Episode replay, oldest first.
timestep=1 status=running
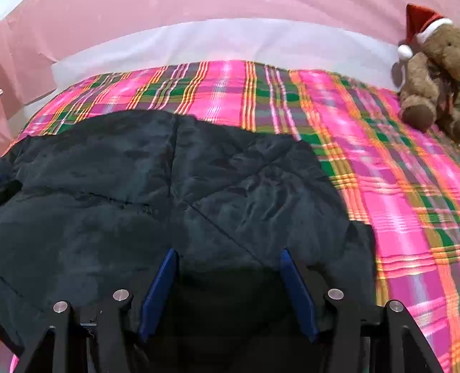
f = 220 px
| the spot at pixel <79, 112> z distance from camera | 46cm |
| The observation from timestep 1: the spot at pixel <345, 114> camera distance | 44cm |
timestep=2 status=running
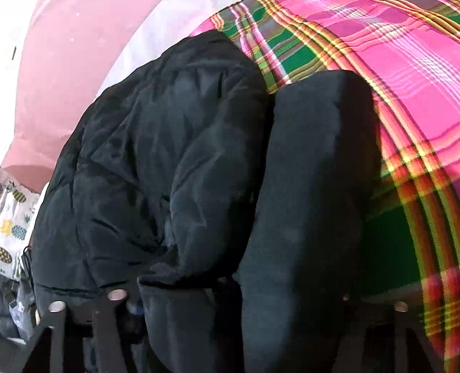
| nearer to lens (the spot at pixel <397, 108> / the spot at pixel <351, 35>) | The spot at pixel <397, 108> |
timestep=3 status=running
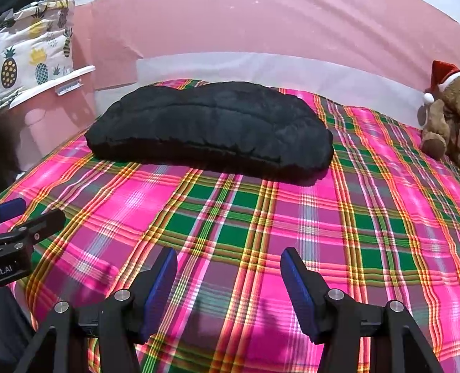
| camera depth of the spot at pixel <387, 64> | 63cm |
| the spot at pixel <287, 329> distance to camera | 18cm |
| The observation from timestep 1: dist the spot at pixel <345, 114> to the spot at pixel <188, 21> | 55cm |
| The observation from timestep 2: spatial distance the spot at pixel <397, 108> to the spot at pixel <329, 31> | 13cm |
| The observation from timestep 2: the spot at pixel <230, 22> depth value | 40cm |
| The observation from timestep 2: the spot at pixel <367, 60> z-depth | 12cm |
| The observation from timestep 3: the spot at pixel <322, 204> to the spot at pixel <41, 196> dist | 52cm |
